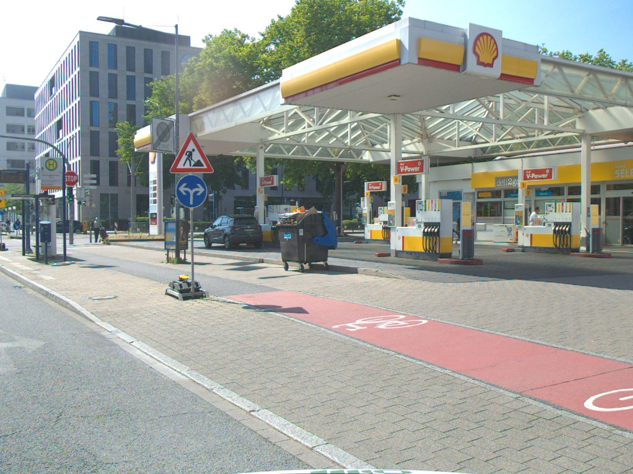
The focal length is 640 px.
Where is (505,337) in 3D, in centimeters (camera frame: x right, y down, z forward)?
(231, 118, 776)

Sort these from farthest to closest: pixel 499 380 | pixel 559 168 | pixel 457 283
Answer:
pixel 559 168 → pixel 457 283 → pixel 499 380

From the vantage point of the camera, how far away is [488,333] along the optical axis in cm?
810

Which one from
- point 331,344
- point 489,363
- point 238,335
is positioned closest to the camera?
point 489,363

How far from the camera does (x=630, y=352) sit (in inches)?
269

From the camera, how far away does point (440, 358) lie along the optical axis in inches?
270

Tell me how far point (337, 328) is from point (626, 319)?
12.8 ft

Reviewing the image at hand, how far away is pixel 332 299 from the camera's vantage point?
11.5 metres

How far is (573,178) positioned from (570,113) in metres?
3.03

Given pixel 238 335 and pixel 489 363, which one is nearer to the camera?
pixel 489 363

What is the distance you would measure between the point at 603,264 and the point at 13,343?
1729 centimetres

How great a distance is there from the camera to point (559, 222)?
81.8ft

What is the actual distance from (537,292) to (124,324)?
7132mm

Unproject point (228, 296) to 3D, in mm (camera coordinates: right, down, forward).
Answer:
(-1687, 1087, 12349)

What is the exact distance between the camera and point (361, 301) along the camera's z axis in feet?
37.0

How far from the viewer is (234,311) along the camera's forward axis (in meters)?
10.6

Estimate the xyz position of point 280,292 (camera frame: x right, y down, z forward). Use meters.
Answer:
(-0.72, 1.05, 12.79)

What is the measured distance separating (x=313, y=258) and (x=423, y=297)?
5.66 meters

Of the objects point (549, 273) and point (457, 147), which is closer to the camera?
point (549, 273)

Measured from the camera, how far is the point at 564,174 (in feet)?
100

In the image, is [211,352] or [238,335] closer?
[211,352]

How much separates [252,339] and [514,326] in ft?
11.3

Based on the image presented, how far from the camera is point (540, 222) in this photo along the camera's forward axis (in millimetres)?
25952
